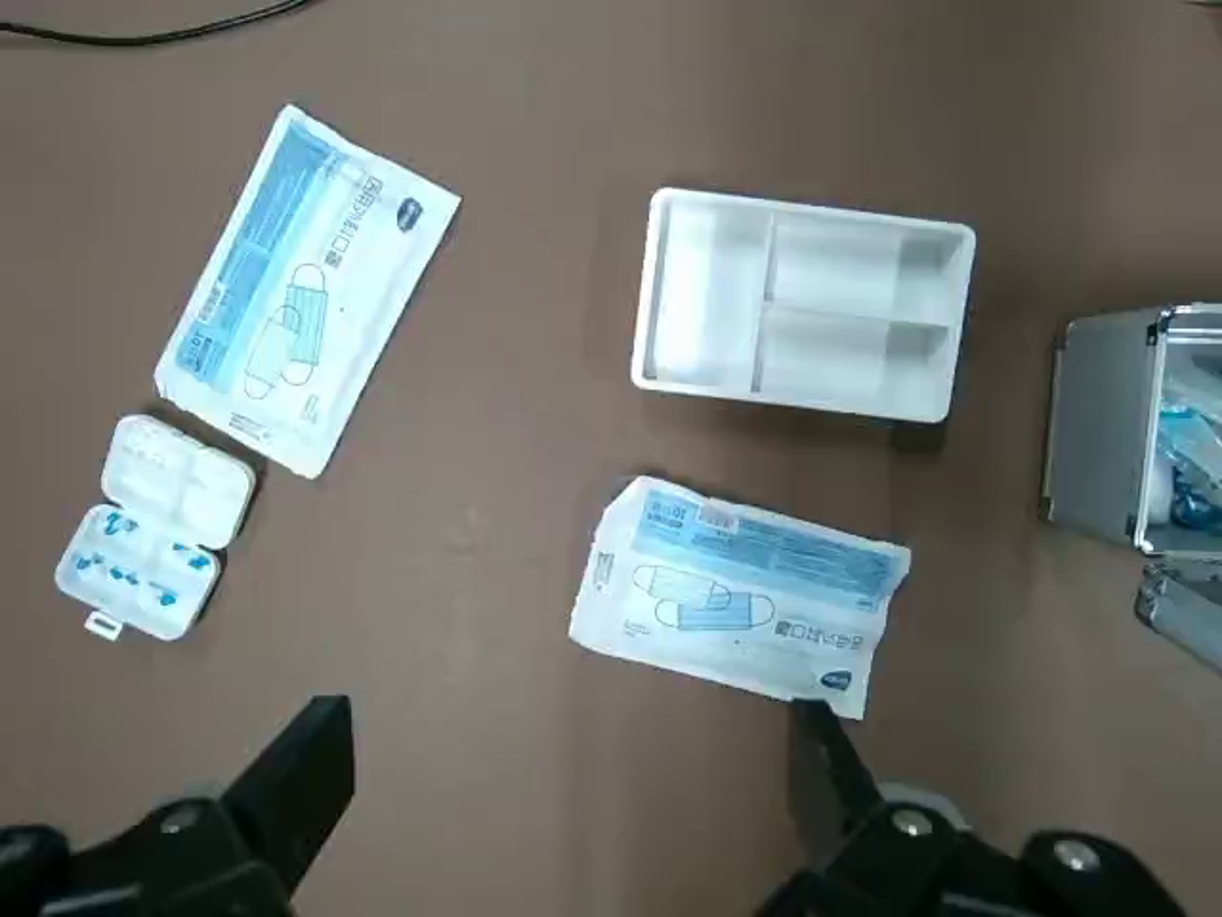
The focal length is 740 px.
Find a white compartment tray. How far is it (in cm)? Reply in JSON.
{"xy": [778, 304], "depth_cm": 55.8}
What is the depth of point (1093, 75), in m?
0.55
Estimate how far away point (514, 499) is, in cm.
58.5
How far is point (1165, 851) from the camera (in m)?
0.61
